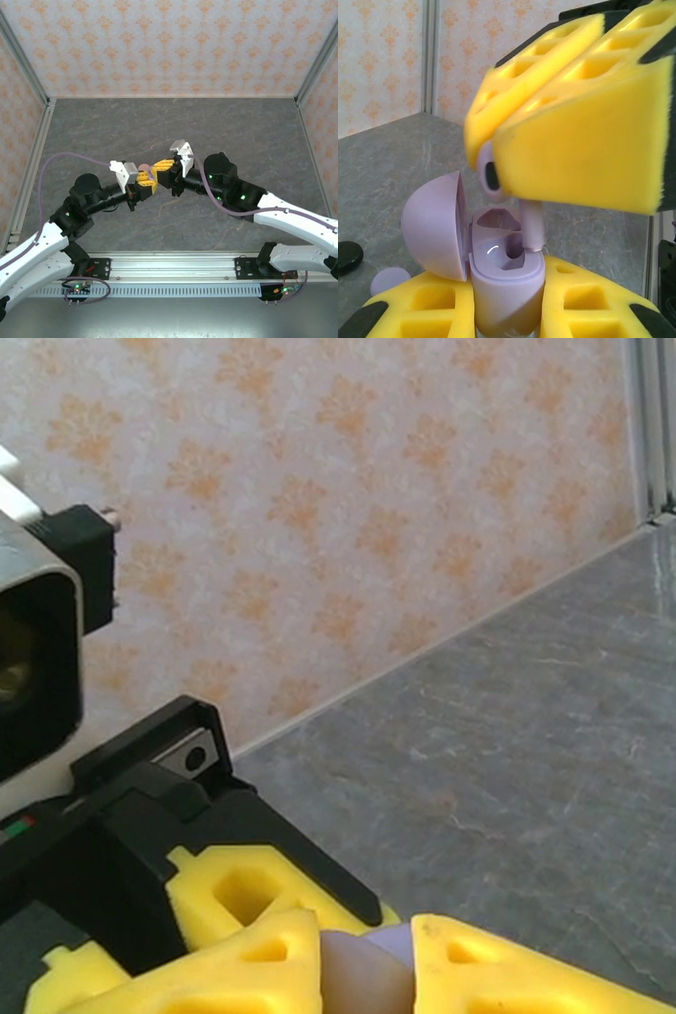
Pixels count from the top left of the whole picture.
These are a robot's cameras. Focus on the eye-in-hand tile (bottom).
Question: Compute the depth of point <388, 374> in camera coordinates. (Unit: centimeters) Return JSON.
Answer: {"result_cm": 65.7}

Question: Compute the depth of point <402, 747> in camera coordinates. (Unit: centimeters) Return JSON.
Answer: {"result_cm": 59.8}

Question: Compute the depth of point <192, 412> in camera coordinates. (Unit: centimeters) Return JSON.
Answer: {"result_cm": 60.5}

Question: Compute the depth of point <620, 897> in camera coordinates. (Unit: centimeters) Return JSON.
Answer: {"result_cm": 42.8}

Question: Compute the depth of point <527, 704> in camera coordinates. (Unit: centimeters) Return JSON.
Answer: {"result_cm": 59.4}

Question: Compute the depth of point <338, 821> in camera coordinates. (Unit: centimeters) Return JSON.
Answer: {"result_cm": 55.5}

